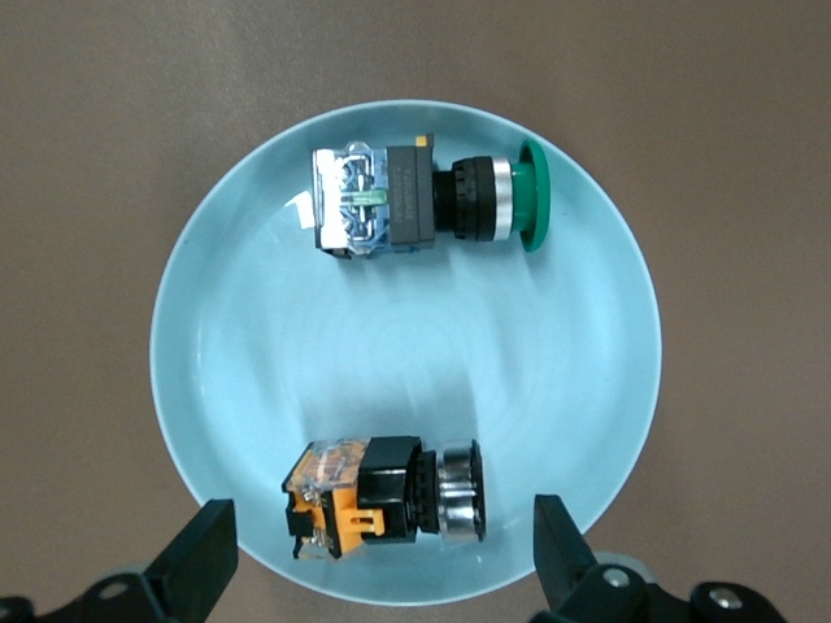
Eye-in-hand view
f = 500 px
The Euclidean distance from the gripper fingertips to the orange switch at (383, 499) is 0.3 centimetres.
